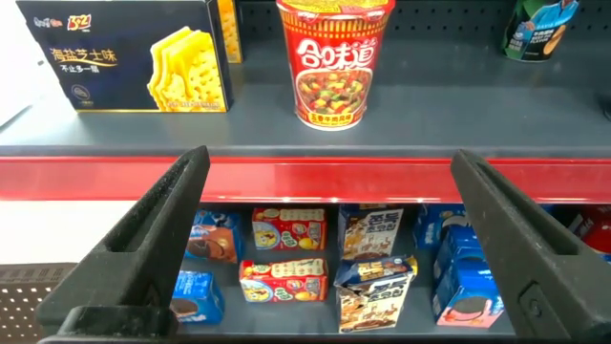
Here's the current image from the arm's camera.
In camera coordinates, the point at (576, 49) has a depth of 460 mm.
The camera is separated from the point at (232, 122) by 300 mm.
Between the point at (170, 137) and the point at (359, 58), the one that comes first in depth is the point at (359, 58).
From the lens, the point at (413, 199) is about 275 mm away.
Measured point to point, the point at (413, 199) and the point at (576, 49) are 416 mm apart.
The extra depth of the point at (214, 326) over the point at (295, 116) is 246 mm.
